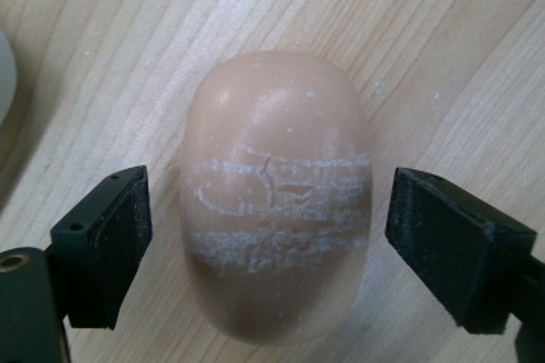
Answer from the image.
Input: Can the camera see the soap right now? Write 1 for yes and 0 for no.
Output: 1
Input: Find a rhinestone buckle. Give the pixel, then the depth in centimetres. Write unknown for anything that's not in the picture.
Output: unknown
